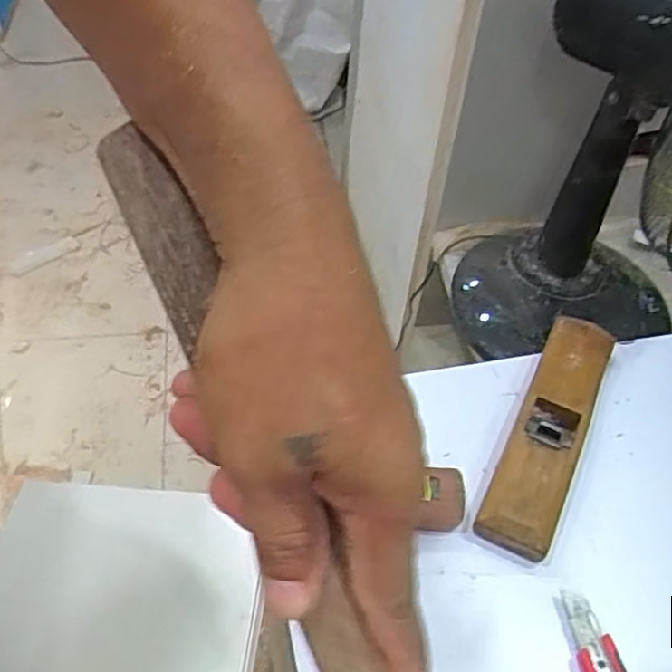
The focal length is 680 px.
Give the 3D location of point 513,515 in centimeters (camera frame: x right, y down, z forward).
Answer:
(13.1, 13.3, 50.7)

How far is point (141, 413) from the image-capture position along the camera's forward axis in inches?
62.03

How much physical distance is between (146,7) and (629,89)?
57.5 cm

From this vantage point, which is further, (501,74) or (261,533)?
(501,74)

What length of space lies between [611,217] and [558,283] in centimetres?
20.1

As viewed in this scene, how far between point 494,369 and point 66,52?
2361 millimetres

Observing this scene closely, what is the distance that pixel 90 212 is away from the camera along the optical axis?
6.823 ft

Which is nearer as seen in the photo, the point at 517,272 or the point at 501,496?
the point at 501,496

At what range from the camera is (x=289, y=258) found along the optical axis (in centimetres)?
19.8

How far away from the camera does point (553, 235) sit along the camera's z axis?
2.842 ft

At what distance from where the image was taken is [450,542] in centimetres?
52.1

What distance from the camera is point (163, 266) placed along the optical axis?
253 millimetres

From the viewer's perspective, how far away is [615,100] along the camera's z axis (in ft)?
2.317

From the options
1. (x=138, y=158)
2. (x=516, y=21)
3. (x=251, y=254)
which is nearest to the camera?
(x=251, y=254)

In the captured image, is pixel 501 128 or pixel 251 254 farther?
pixel 501 128

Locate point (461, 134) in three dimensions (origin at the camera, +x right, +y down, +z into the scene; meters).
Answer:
(0.179, -0.288, 0.979)

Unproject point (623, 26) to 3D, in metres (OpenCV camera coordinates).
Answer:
(0.250, -0.269, 0.595)

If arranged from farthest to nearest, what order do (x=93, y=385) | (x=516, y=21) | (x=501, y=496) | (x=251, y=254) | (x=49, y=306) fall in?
(x=49, y=306) → (x=93, y=385) → (x=516, y=21) → (x=501, y=496) → (x=251, y=254)

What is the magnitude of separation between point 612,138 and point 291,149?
624mm

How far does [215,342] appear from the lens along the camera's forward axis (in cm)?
20.6

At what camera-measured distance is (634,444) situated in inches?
23.49

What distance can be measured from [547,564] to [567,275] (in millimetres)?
471

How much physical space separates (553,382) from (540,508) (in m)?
0.119
